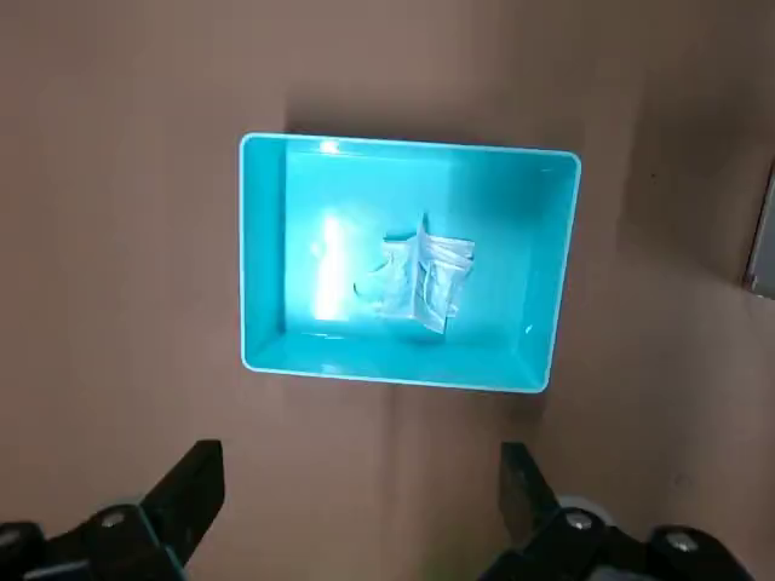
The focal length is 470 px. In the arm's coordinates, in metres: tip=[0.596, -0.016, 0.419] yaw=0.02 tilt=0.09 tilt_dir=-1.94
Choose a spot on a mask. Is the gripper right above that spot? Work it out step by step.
Mask: pixel (418, 279)
Where the gripper would land: (400, 267)
Error right in the picture ≈ 0.023 m
Error up in the picture ≈ -0.013 m
Picture right, in the arm's axes = (cos(yaw), sin(yaw)) = (cos(0.02), sin(0.02)) = (1.000, 0.020)
Picture up, in the arm's axes = (-sin(yaw), cos(yaw)) = (-0.020, 1.000)
Move = error right × picture right + error up × picture up = 0.023 × (1.000, 0.020) + (-0.013) × (-0.020, 1.000) = (0.023, -0.013) m
Target = tip + move = (0.596, -0.016) + (0.023, -0.013) = (0.619, -0.029) m
Length of the move = √(0.023² + (-0.013)²) = 0.026 m
Lined up (within 0.02 m)? 0.026 ≥ 0.02, so no
